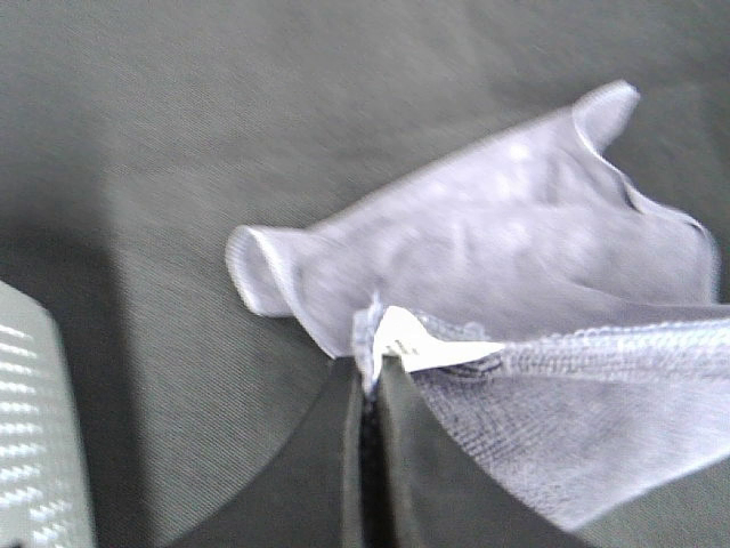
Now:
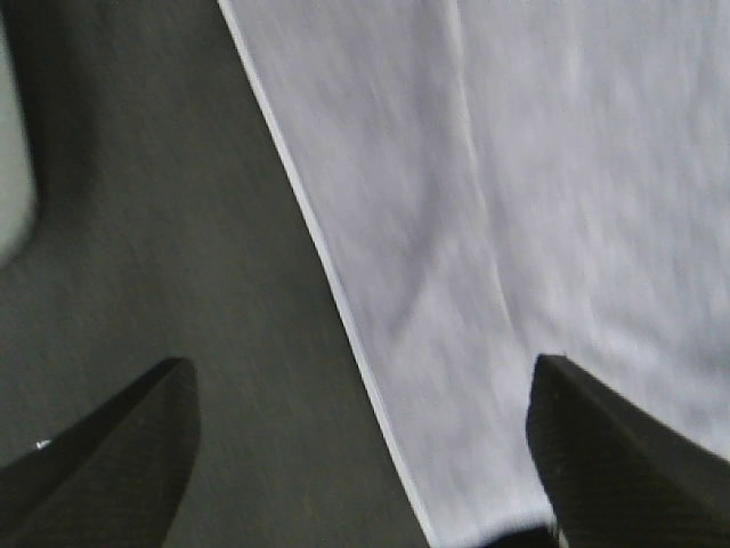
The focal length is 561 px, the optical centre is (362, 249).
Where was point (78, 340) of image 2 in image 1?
out of view
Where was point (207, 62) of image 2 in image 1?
out of view
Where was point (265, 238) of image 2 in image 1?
out of view
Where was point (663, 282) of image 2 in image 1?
out of view
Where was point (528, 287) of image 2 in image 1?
out of view
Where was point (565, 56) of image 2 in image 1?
out of view
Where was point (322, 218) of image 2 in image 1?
out of view
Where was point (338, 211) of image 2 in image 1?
out of view
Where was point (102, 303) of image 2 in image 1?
out of view
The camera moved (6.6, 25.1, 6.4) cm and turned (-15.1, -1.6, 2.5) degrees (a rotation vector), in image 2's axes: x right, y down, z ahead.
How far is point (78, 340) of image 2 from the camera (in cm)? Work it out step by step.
In image 1: out of view, so can't triangulate
Depth by eye ≈ 30.8 cm
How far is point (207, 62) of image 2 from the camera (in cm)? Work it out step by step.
In image 1: out of view, so can't triangulate
Depth by eye ≈ 31.1 cm
